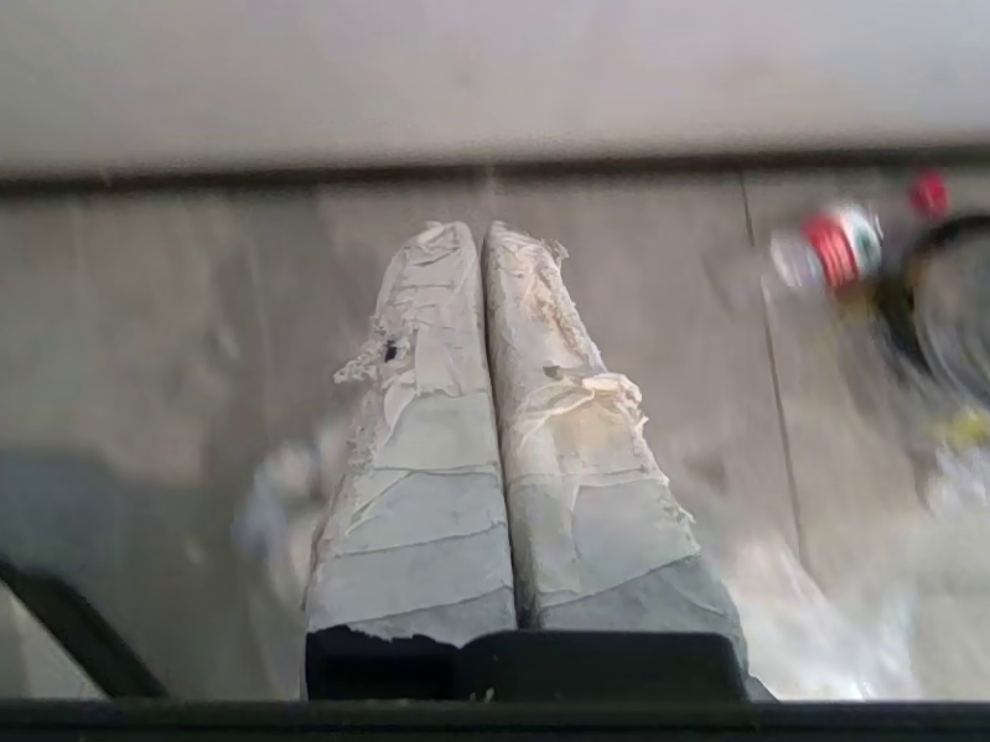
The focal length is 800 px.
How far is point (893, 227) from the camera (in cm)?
68.9
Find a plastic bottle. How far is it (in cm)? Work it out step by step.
Location: (819, 257)
Edges: (727, 303), (946, 193)
Size in the image = sqrt((946 - 727)**2 + (303 - 193)**2) = 245 px
Actual size ~ 21.1 cm
Distance from the camera = focal length * actual size / size in the image = 800 * 21.1 / 245 = 68.9 cm
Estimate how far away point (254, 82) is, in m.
0.59
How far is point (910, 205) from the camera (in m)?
0.70
